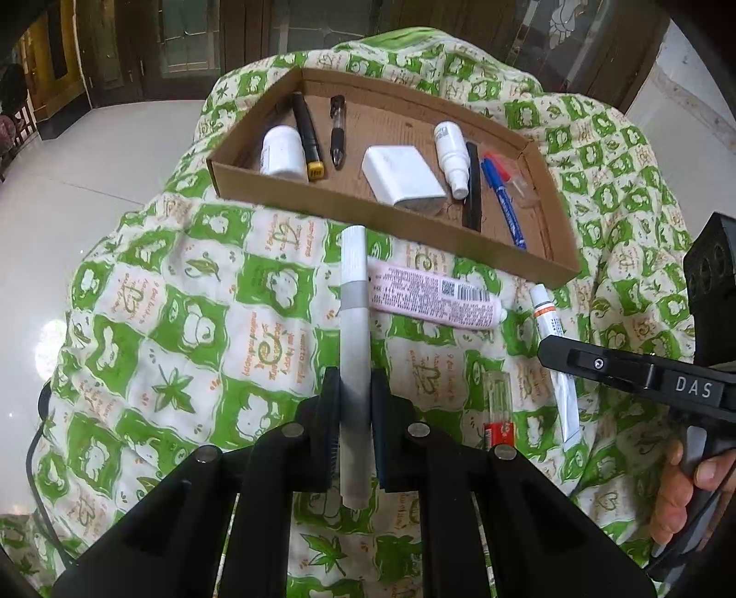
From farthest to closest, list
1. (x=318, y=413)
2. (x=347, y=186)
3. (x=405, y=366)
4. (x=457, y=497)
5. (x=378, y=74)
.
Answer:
(x=378, y=74) > (x=347, y=186) > (x=405, y=366) > (x=318, y=413) > (x=457, y=497)

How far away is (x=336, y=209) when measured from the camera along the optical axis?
0.583 feet

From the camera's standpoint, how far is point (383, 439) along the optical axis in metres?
0.076

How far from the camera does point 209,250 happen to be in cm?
15.7

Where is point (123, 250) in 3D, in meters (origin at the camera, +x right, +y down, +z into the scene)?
(-0.156, -0.035, 0.142)

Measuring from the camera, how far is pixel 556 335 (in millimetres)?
135

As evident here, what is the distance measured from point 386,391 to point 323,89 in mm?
328

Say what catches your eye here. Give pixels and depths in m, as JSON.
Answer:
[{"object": "spray bottle", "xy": [451, 152], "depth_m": 0.216}, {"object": "white charger", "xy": [399, 173], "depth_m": 0.186}, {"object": "black marker", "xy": [473, 184], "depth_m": 0.220}, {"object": "white bottle", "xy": [281, 149], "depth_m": 0.171}, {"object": "cardboard tray", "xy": [368, 203], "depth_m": 0.166}, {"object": "blue pen", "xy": [503, 203], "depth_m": 0.232}]

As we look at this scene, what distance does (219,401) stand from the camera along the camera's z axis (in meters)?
0.124

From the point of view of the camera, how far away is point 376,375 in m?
0.110

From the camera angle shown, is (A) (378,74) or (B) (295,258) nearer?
(B) (295,258)

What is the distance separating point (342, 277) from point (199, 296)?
8.0 centimetres

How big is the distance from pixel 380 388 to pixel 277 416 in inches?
2.36

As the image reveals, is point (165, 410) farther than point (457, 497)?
Yes

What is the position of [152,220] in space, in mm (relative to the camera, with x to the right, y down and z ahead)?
(-149, -60, 164)

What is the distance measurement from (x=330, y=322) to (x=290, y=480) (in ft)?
0.331

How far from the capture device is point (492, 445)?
0.141 metres

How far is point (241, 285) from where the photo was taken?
0.151m
